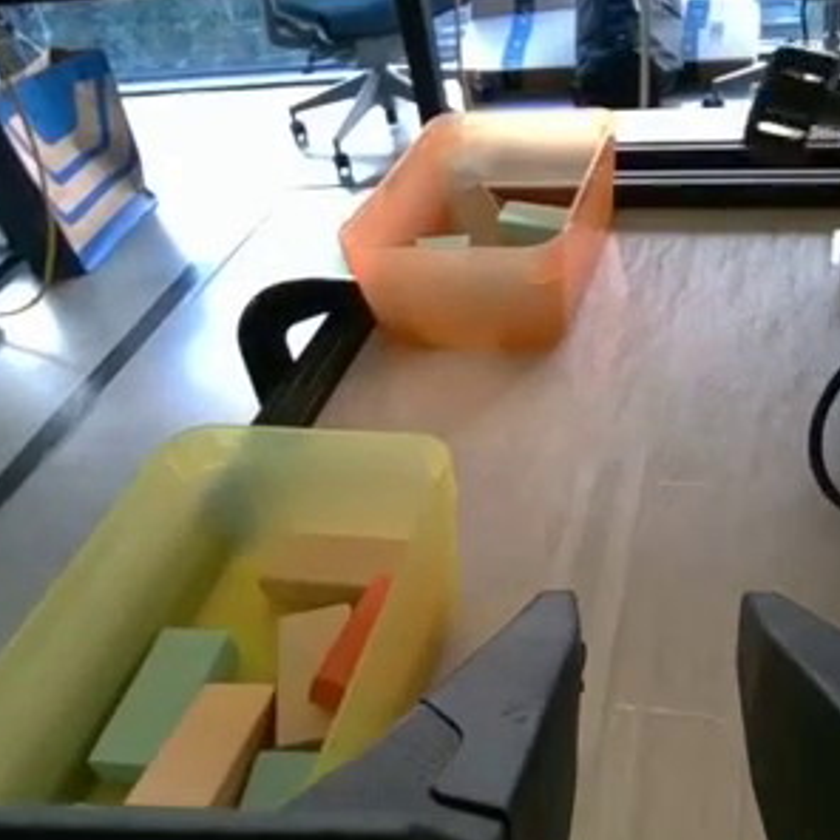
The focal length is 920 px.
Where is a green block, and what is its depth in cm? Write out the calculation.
Location: (188, 659)
Endpoints: (94, 767), (215, 631)
Span in the image = √((215 - 94)² + (767 - 631)²) = 182 px
Physical span ≈ 6.4 cm
Depth = focal length × physical span / span in the image = 920 × 6.4 / 182 = 32.4 cm
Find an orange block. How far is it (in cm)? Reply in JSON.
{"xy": [194, 776], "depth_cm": 30.2}
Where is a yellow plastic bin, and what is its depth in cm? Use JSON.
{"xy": [239, 486], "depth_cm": 39.5}
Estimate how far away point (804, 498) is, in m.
0.404
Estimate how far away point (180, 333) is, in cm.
227.3
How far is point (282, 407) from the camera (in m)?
0.480
